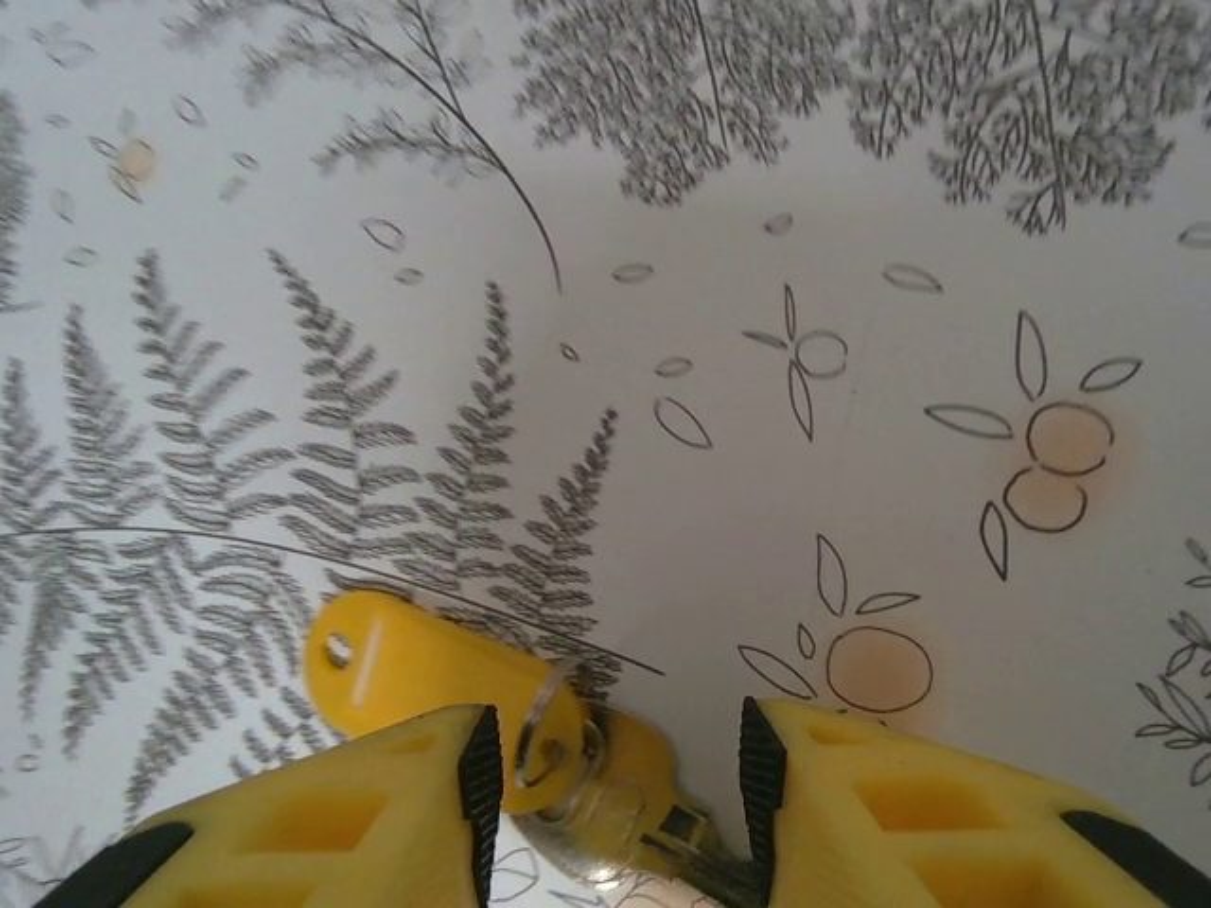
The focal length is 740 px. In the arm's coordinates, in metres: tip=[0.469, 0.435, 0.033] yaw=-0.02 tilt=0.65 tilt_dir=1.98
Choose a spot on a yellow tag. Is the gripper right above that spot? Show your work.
Yellow tag: at (385, 661)
Where the gripper would land: (639, 719)
Error right in the image ≈ -0.038 m
Error up in the image ≈ 0.008 m
Image right, in the arm's axes = (cos(yaw), sin(yaw)) = (cos(-0.02), sin(-0.02)) = (1.000, -0.020)
Image up, in the arm's axes = (-sin(yaw), cos(yaw)) = (0.020, 1.000)
Move = error right · image right + error up · image up = -0.038 · (1.000, -0.020) + 0.008 · (0.020, 1.000) = (-0.038, 0.009) m
Target = tip + move = (0.469, 0.435) + (-0.038, 0.009) = (0.431, 0.444) m
Length of the move = √((-0.038)² + 0.009²) = 0.039 m
Lined up (within 0.02 m)? 0.039 ≥ 0.02, so no
